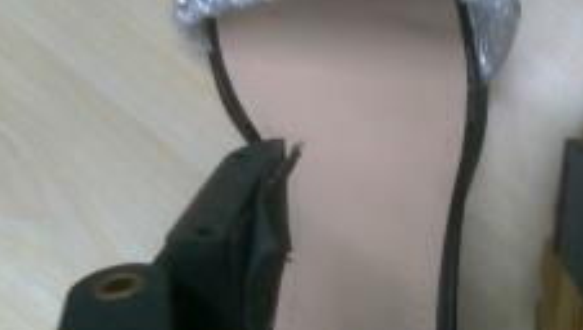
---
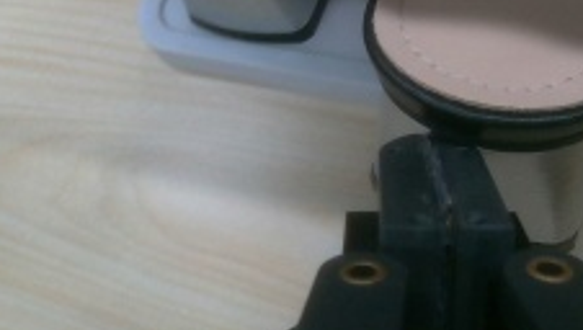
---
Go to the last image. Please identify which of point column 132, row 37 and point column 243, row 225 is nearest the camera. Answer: Point column 243, row 225 is in front.
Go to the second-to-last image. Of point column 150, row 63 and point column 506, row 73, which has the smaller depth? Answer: Pretty sure it's point column 506, row 73.
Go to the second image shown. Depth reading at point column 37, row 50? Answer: Somewhere near 25.5 cm.
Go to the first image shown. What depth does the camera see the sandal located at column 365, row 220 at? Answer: Maybe 14.7 cm.
